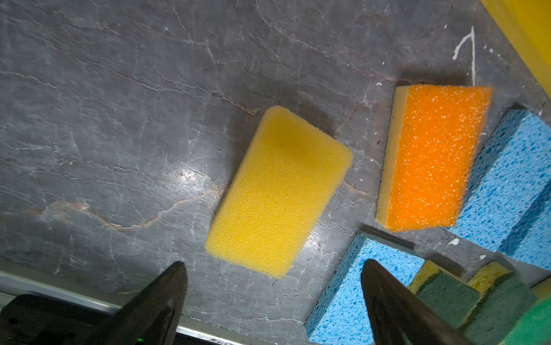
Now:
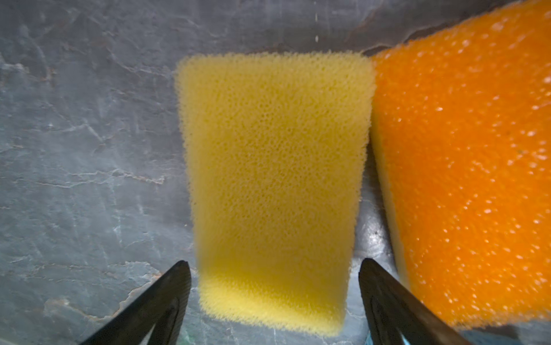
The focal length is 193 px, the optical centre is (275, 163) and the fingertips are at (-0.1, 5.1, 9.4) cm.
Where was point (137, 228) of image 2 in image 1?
[212, 145]
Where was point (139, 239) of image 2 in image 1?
[210, 155]
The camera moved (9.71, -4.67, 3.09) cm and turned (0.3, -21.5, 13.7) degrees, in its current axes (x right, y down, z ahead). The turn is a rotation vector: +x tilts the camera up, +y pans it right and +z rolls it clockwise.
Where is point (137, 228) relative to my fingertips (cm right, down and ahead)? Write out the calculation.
Same point in image 1: (212, 145)
Lens distortion: small
With the camera's turn undone = (212, 145) rotated by (-0.3, 21.5, -13.7) degrees = (284, 153)
Disparity in x = 284 − 137 = 147 px
Pixels from centre = 284 − 275 = 9 px
Depth = (focal length × move right − pixels from centre × move ahead) / disparity = (193 × 9.71 − 9 × 3.09) / 147 = (1874.03 − 27.81) / 147 = 1846.22 / 147 = 12.6 cm
Right of the camera ≈ -9.1 cm
Down from the camera ≈ 3.9 cm
Offset = (right, down, depth) − fingertips = (-9.1, 3.9, 12.6) − (-0.1, 5.1, 9.4) = (-9.0, -1.2, 3.2) cm
Between the fingers? no
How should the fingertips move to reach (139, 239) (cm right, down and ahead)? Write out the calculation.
Same point in image 1: (210, 155)
Lens distortion: small
With the camera's turn undone = (210, 155) rotated by (-0.3, 21.5, -13.7) degrees = (284, 163)
Disparity in x = 284 − 139 = 145 px
Pixels from centre = 284 − 275 = 9 px
Depth = (focal length × move right − pixels from centre × move ahead) / disparity = (193 × 9.71 − 9 × 3.09) / 145 = (1874.03 − 27.81) / 145 = 1846.22 / 145 = 12.7 cm
Right of the camera ≈ -8.9 cm
Down from the camera ≈ 4.7 cm
Offset = (right, down, depth) − fingertips = (-8.9, 4.7, 12.7) − (-0.1, 5.1, 9.4) = (-8.8, -0.4, 3.3) cm
Between the fingers? no
